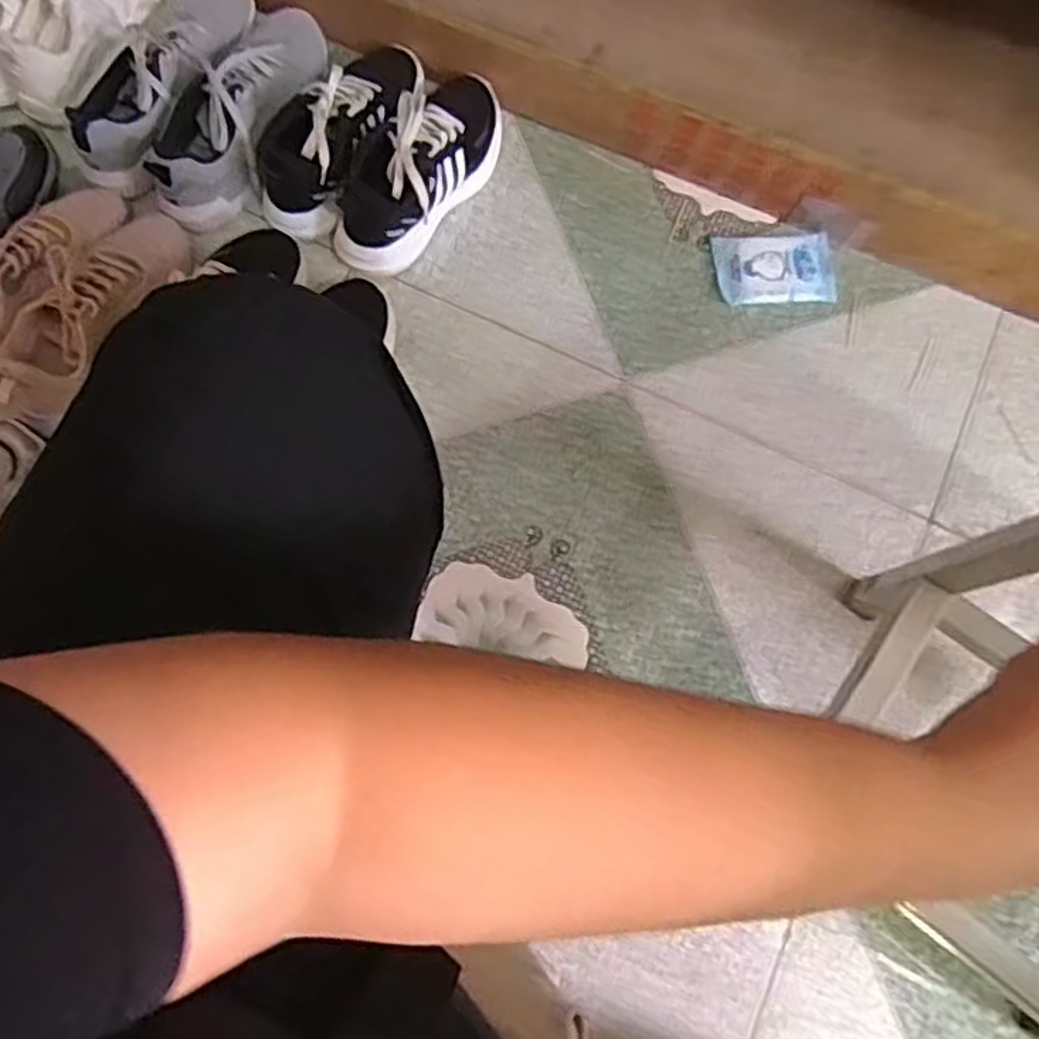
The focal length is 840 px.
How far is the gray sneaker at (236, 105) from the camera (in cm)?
88.5
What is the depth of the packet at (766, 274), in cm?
84.5
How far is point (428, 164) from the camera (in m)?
0.807
